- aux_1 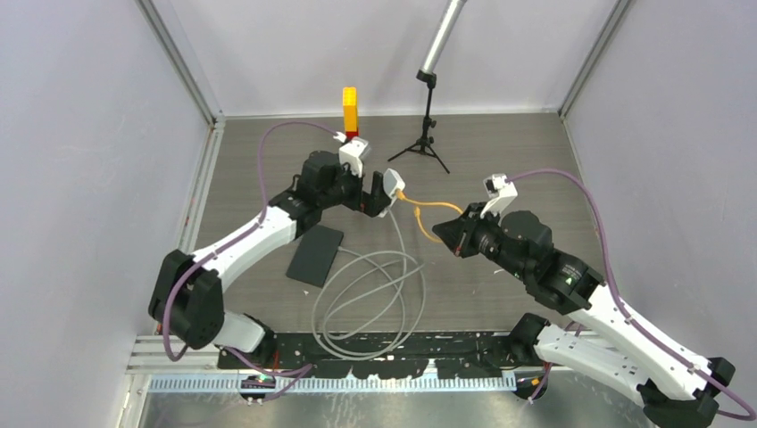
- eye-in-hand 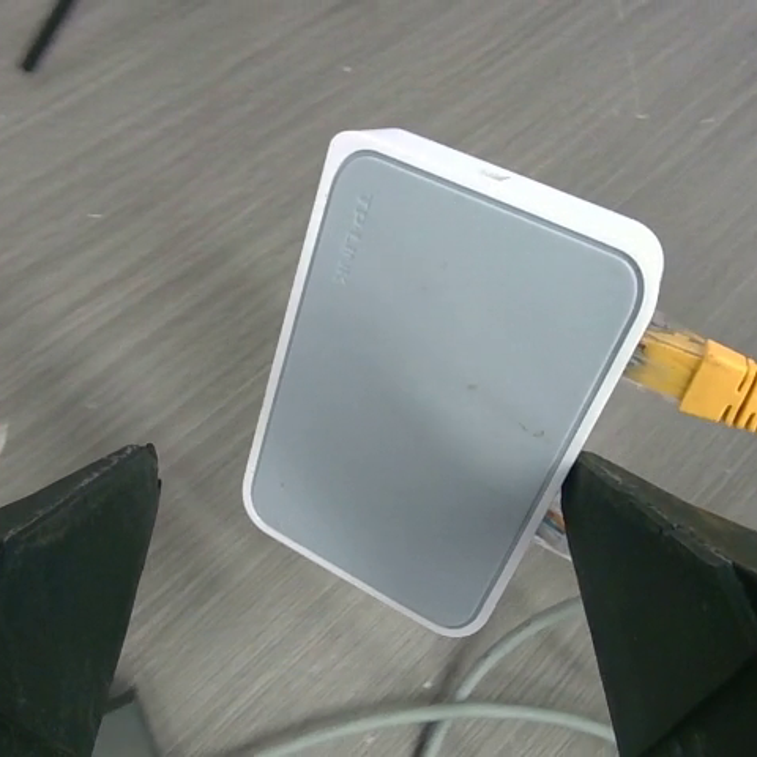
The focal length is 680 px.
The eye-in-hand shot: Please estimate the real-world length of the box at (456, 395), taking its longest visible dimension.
approx. 98 millimeters

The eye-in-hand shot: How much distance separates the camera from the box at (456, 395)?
approx. 137 millimeters

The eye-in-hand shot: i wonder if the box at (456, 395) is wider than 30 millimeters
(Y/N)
Y

